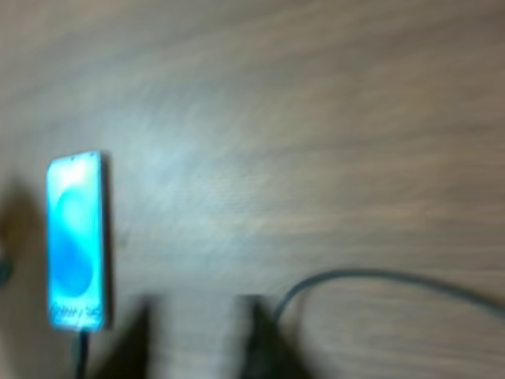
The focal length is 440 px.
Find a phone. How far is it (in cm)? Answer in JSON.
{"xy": [76, 172], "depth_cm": 38.7}
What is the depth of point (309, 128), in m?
0.29
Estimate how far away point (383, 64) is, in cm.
26.6
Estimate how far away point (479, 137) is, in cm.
23.4
